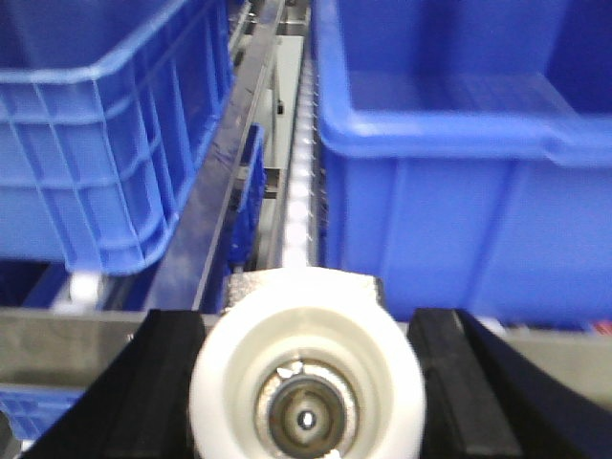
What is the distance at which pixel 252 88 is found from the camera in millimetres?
657

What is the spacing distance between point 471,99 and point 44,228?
0.537m

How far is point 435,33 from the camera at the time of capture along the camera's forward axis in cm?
66.7

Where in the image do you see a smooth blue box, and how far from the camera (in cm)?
(459, 143), 26.1 cm

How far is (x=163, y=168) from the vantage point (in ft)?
1.340

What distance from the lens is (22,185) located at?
332mm

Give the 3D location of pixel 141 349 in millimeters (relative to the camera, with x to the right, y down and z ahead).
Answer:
(-32, 26, 93)

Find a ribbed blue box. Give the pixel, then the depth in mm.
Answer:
(106, 125), 307 mm

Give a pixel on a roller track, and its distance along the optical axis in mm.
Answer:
[301,191], 471 mm

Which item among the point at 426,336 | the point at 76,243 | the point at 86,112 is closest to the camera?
the point at 426,336

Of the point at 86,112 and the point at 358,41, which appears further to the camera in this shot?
the point at 358,41

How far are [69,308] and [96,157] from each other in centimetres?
14.1

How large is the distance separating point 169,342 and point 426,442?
54 mm

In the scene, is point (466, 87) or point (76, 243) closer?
point (76, 243)

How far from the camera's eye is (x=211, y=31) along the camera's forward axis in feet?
1.834

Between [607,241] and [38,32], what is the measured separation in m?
0.687

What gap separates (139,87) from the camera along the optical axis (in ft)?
1.104

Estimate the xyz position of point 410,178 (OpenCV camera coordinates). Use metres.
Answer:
(0.063, -0.021, 0.281)

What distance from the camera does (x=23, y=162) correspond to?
31.7 centimetres

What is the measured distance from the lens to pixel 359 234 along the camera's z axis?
1.032ft
